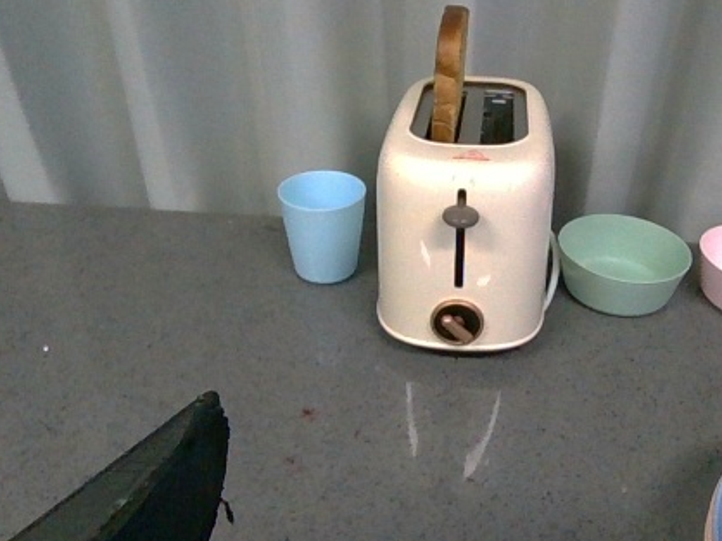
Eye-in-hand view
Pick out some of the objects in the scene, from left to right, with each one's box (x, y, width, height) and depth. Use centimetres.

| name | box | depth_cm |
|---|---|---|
| light blue cup | [278, 169, 88, 114] | 58.1 |
| cream toaster | [377, 78, 183, 275] | 48.7 |
| bread slice | [430, 5, 40, 138] | 49.8 |
| green bowl | [558, 214, 135, 102] | 67.5 |

